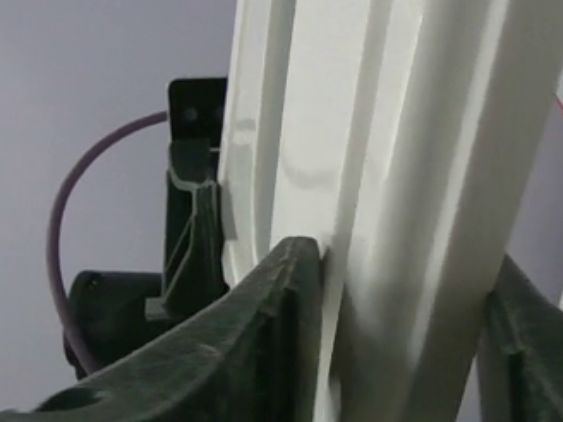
In this photo, of the spot at pixel [325, 362] and the spot at pixel [102, 242], the more distant one is the spot at pixel [102, 242].
Ranking the spot at pixel [371, 414] and the spot at pixel [519, 91] by depth, the farther comes out as the spot at pixel [371, 414].
The spot at pixel [375, 307] is at a depth of 0.123 m.
Straight-line distance, the spot at pixel [325, 362] to the spot at pixel [205, 381]: 0.065 m.
Of the spot at pixel [205, 381] and the spot at pixel [531, 112], the one sitting further away is the spot at pixel [531, 112].
